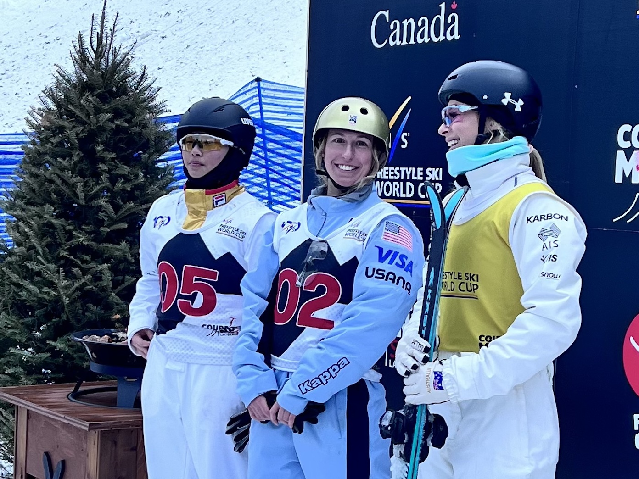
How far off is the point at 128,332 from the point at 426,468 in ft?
5.78

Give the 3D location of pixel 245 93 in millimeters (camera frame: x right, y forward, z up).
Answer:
(-692, 9344, 1364)

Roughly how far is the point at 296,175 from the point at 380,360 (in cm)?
518

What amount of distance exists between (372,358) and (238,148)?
4.58 ft

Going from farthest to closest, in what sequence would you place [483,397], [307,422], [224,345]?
1. [224,345]
2. [307,422]
3. [483,397]

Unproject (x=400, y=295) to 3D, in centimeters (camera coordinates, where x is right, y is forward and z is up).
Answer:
(27, 331, -19)

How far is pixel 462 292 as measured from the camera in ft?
10.2

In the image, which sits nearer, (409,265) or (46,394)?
(409,265)

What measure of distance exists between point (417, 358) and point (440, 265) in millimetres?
288

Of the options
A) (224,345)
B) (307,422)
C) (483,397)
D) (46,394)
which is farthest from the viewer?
(46,394)

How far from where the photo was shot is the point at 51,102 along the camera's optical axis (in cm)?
624

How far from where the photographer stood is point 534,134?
3201 millimetres

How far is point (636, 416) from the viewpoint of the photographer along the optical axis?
3.73 m

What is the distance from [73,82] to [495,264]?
143 inches

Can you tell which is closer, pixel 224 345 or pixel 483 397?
pixel 483 397

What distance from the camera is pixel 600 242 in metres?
3.85

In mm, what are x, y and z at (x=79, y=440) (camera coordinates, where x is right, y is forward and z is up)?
(-1119, 4689, -938)

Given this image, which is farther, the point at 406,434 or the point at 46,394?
the point at 46,394

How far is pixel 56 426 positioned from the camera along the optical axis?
16.0ft

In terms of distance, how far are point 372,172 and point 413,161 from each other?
1104mm

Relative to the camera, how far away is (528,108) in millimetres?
3157

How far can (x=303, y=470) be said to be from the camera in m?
3.38

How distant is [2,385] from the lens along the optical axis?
5.84m
